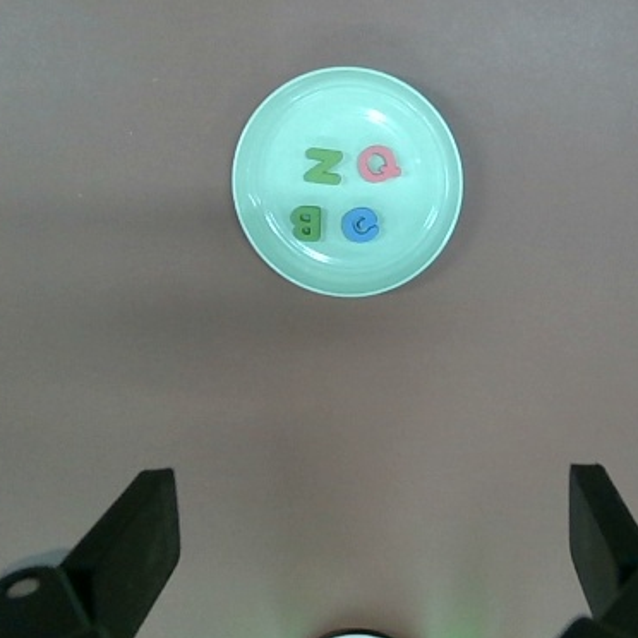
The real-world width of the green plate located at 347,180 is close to 19.8 cm.
